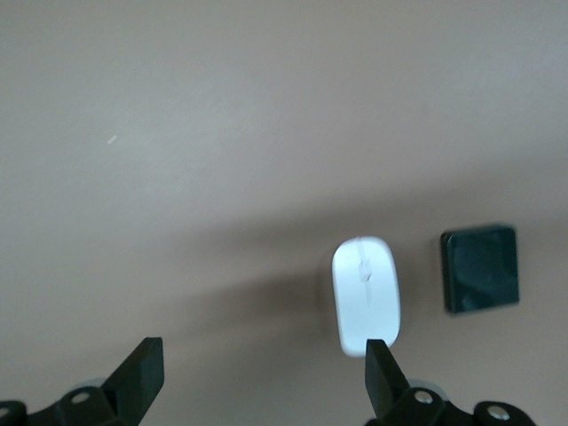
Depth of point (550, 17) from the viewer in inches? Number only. 13.0
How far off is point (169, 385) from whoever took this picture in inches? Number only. 12.7
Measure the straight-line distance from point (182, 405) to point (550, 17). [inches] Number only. 20.2
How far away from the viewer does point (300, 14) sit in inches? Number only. 11.8
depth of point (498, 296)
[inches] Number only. 13.5
